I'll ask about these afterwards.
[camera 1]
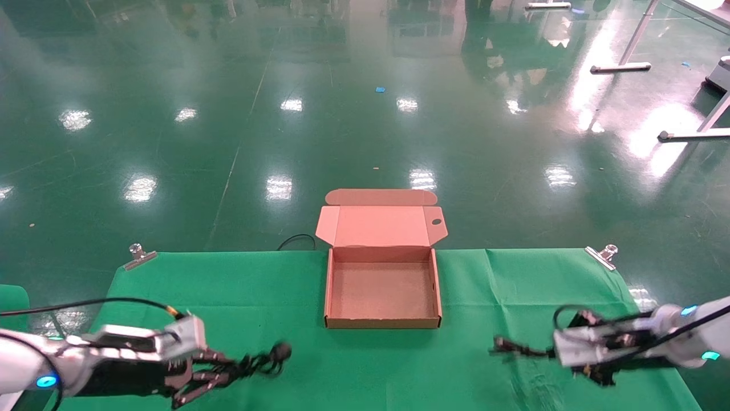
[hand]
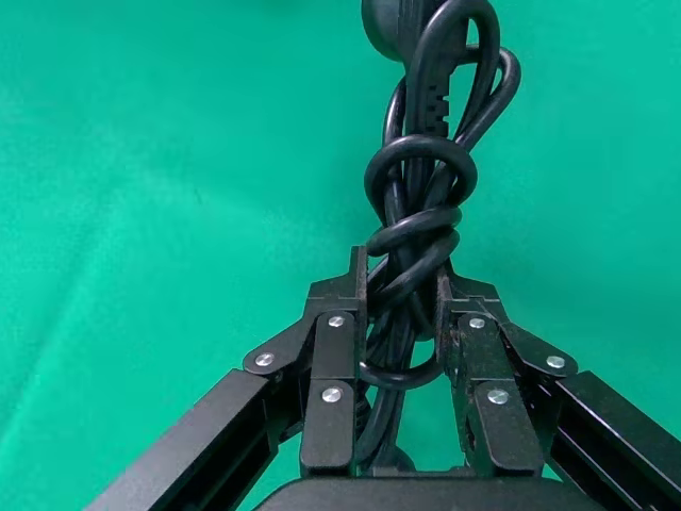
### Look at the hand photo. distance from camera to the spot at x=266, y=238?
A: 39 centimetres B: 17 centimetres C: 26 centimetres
C

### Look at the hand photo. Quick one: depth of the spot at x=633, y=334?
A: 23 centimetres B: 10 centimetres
A

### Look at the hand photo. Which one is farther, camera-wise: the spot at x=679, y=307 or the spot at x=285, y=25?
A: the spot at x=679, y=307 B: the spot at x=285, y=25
B

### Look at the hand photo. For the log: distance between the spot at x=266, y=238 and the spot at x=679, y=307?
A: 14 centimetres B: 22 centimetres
B

